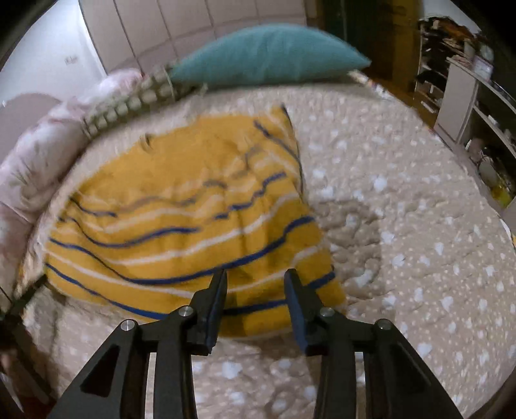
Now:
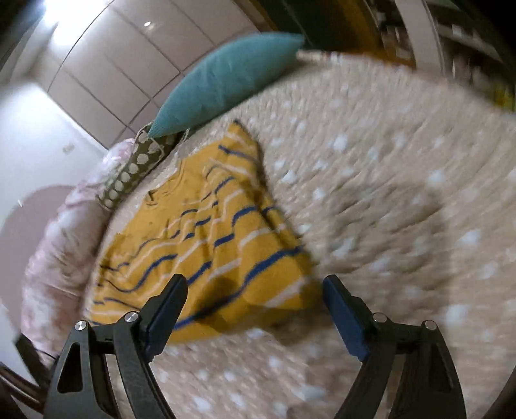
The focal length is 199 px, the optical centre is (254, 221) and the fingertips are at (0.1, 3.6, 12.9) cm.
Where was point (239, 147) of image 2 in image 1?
[281, 137]
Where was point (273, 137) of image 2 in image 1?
[311, 140]
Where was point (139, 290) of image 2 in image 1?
[122, 251]
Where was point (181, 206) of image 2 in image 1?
[200, 172]
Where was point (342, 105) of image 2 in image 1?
[385, 145]
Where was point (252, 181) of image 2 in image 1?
[298, 183]
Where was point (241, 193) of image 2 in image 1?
[298, 198]
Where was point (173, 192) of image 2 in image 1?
[185, 150]
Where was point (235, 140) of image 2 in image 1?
[278, 127]
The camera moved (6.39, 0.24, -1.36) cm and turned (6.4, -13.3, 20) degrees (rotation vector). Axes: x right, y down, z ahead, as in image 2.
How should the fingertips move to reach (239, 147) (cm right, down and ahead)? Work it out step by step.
In image 1: (281, 137)
Lens distortion: small
Without the rotation = (281, 137) rotated by (-6.4, 13.3, -20) degrees = (300, 147)
Parallax in x = 300 - 239 = 61 px
Pixels from centre = 300 - 254 = 46 px
Depth = (focal length × move right - pixels from centre × move ahead) / parallax = (199 × 6.39 - 46 × (-1.36)) / 61 = (1271.61 - (-62.56)) / 61 = 1334.17 / 61 = 21.9 cm
Right of the camera ≈ -1.8 cm
Down from the camera ≈ -8.6 cm
Offset = (right, down, depth) - fingertips = (-1.8, -8.6, 21.9) - (0.1, 3.6, 12.9) = (-1.9, -12.2, 9.0) cm
Between the fingers? no
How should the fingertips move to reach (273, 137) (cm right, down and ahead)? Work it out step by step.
In image 1: (311, 140)
Lens distortion: small
Without the rotation = (311, 140) rotated by (-6.4, 13.3, -20) degrees = (331, 136)
Parallax in x = 331 - 273 = 58 px
Pixels from centre = 331 - 254 = 77 px
Depth = (focal length × move right - pixels from centre × move ahead) / parallax = (199 × 6.39 - 77 × (-1.36)) / 58 = (1271.61 - (-104.72)) / 58 = 1376.33 / 58 = 23.7 cm
Right of the camera ≈ 2.4 cm
Down from the camera ≈ -10.8 cm
Offset = (right, down, depth) - fingertips = (2.4, -10.8, 23.7) - (0.1, 3.6, 12.9) = (2.3, -14.4, 10.8) cm
Between the fingers? no
